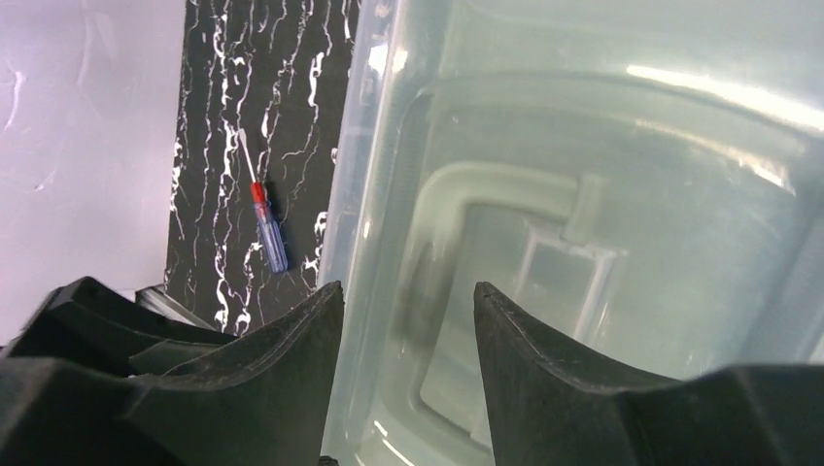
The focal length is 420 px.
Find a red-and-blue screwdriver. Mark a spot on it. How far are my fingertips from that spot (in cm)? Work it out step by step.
Where the fingertips would meet: at (390, 287), depth: about 14.9 cm
Red-and-blue screwdriver: at (267, 225), depth: about 46.8 cm
Ahead = object depth - fingertip depth = 46.8 - 14.9 = 31.9 cm
Right of the fingertips: about -15.3 cm
Down from the fingertips: about -3.0 cm
Distance = sqrt(ahead^2 + right^2 + down^2) = sqrt(31.9^2 + (-15.3)^2 + (-3.0)^2) = 35.5 cm
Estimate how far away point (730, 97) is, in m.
0.157
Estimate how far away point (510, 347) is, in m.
0.097
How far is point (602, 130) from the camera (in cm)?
18.1
